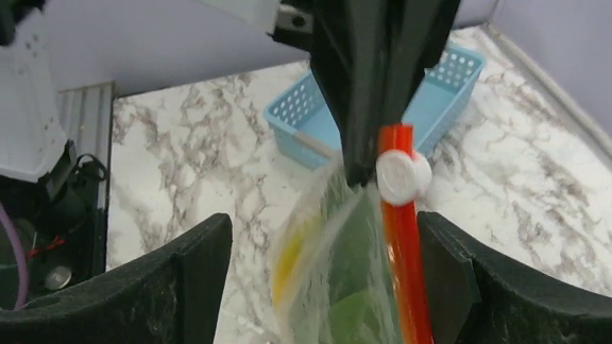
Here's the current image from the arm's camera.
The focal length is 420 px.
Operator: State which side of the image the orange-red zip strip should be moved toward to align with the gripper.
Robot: Left.
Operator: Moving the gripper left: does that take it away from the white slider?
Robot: Yes.
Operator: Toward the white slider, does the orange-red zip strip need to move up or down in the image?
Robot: Up.
